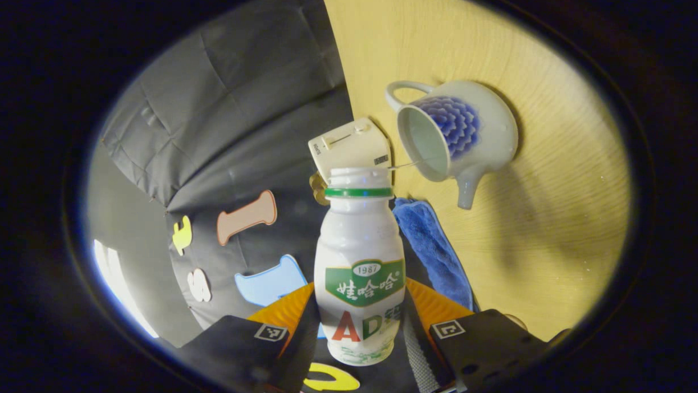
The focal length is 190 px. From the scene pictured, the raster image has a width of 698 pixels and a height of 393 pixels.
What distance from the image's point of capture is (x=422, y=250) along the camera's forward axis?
41.7cm

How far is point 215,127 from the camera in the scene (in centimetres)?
57.9

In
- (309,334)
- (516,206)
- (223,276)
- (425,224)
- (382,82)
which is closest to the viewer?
(309,334)

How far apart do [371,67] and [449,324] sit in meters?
0.379

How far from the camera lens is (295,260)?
55.8cm

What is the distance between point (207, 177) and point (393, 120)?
2.936ft

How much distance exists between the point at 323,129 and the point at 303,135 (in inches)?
3.48

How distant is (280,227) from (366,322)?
0.589 metres

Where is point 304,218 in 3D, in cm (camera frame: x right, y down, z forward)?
(-15.3, 8.4, 61.8)

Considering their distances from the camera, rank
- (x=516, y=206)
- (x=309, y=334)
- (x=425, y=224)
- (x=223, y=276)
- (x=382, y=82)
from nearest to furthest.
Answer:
1. (x=309, y=334)
2. (x=516, y=206)
3. (x=382, y=82)
4. (x=425, y=224)
5. (x=223, y=276)

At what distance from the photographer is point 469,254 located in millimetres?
273

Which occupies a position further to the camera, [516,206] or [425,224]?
[425,224]

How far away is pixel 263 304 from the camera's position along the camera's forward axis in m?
0.502

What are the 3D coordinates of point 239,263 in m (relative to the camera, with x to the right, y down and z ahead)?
(-0.432, 0.288, 0.581)

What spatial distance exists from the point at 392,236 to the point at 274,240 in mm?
596

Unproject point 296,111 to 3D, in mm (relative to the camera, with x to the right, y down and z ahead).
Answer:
(-213, -387, 648)

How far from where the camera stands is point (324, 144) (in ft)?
1.334

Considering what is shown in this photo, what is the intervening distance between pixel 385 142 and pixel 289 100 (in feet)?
1.570

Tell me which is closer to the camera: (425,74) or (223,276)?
(425,74)

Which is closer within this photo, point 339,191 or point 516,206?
point 339,191

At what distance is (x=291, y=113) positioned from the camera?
0.648 m

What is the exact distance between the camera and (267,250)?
1.922 ft

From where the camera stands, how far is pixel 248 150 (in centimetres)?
69.7
